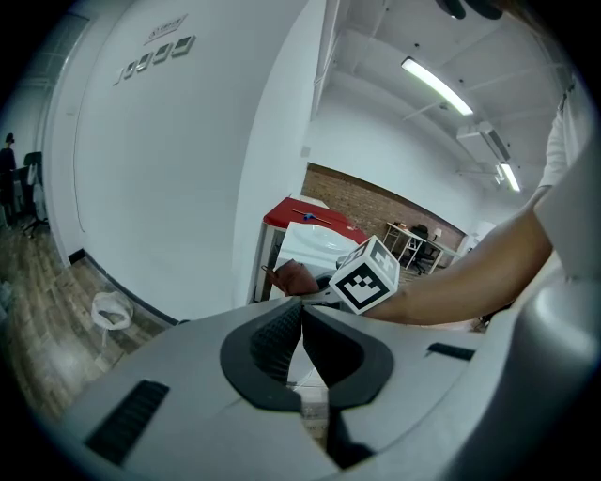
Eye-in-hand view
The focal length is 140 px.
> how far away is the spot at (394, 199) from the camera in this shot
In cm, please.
Approx. 274 cm.
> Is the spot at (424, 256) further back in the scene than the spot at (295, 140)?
Yep.
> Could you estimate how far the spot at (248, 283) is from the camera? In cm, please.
Approx. 82 cm.
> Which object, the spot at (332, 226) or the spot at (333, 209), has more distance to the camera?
The spot at (333, 209).
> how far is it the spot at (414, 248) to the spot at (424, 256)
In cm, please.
Approx. 58 cm.
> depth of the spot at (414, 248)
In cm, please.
Approx. 247 cm.
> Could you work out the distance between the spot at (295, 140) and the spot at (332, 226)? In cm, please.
Approx. 91 cm.
